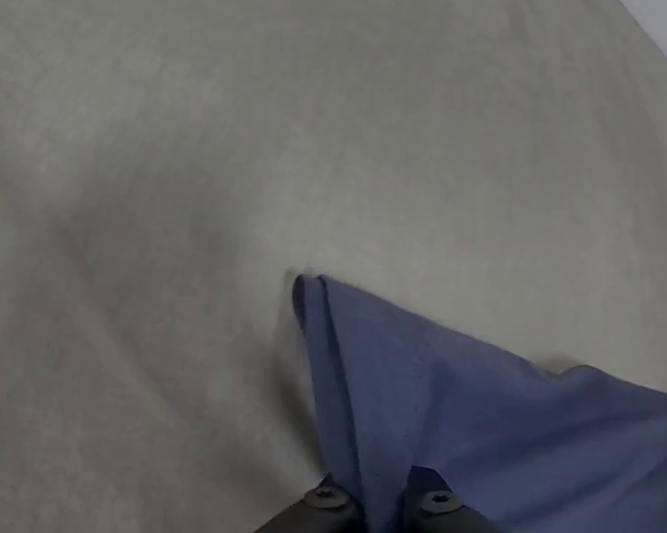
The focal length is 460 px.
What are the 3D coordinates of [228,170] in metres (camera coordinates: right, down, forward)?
(-0.031, -0.028, 0.132)

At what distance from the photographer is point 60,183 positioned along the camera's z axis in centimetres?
10.7

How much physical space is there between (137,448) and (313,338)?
5.3cm

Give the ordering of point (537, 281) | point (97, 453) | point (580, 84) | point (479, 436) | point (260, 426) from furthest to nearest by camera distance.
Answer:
point (580, 84), point (537, 281), point (479, 436), point (260, 426), point (97, 453)

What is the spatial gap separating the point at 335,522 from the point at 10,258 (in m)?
0.093

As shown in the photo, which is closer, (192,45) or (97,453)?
(97,453)

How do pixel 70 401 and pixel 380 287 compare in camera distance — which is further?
pixel 380 287

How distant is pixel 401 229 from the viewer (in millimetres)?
156

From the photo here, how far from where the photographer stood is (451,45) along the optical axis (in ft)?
0.746

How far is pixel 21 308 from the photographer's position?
0.092 meters

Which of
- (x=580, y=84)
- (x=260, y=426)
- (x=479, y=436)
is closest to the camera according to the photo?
(x=260, y=426)

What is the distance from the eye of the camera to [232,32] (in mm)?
155

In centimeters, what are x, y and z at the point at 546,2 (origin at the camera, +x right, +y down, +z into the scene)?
(20.4, -26.6, 37.6)

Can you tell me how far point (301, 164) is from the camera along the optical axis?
0.479 ft

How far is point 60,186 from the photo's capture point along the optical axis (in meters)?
0.107

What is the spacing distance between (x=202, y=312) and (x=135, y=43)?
0.305ft

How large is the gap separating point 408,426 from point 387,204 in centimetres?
7.5

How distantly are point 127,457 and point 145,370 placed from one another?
21 mm

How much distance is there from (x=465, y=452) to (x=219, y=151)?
0.119m

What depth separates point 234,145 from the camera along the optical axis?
0.137 meters

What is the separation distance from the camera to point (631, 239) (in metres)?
0.248

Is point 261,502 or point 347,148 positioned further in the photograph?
point 347,148

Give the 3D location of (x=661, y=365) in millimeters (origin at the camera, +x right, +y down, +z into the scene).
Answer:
(185, 58, 213)
